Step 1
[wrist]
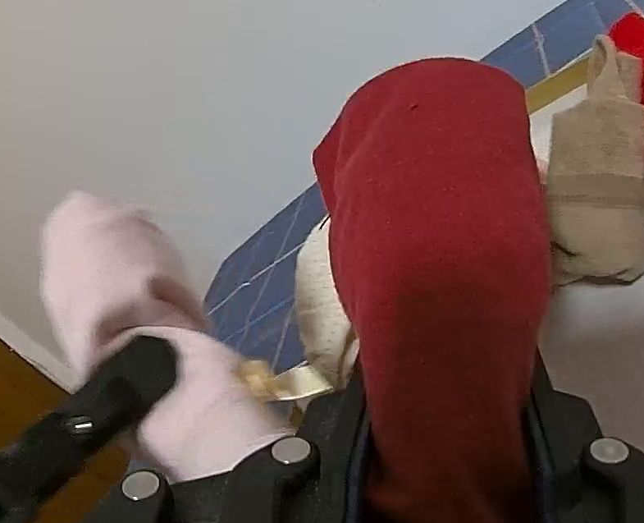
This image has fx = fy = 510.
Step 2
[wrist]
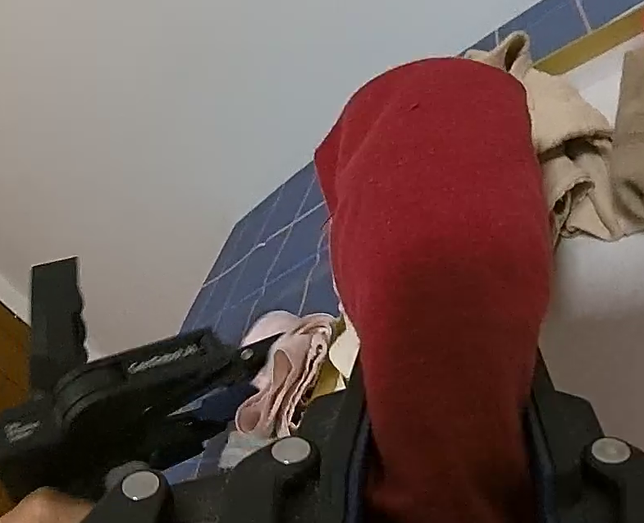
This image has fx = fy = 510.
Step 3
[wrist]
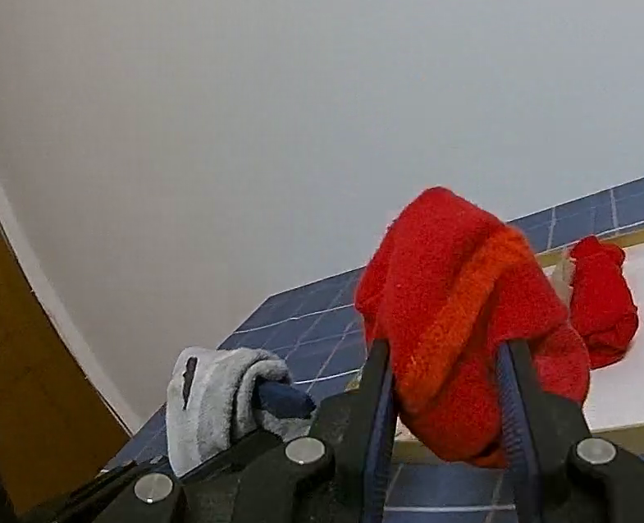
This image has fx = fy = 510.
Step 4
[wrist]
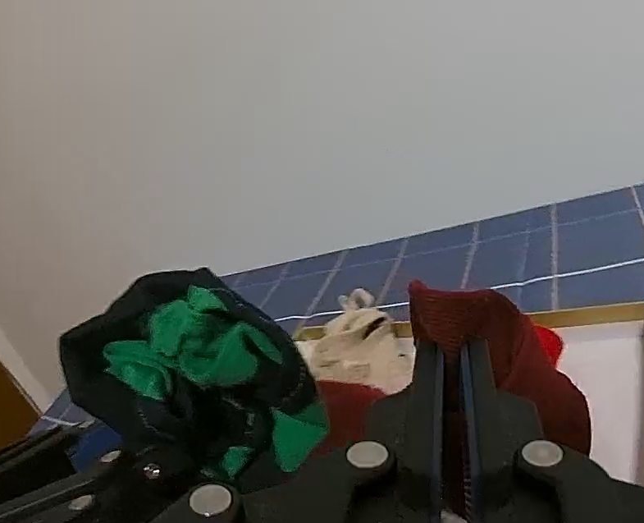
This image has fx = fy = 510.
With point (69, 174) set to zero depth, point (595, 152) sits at -37.3 cm.
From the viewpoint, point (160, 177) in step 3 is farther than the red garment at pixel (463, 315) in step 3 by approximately 92.7 cm.
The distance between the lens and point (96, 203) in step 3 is 121.7 cm.
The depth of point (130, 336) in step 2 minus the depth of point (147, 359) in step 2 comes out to 106.2 cm.
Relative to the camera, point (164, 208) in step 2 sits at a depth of 82.9 cm.
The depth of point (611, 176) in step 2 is 16.0 cm.
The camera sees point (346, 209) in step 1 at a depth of 10.8 cm.
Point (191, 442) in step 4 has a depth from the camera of 17.4 cm.
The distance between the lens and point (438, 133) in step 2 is 10.3 cm.
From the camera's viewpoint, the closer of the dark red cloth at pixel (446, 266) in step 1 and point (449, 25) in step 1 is the dark red cloth at pixel (446, 266) in step 1.
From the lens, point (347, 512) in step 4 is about 7.0 cm away.
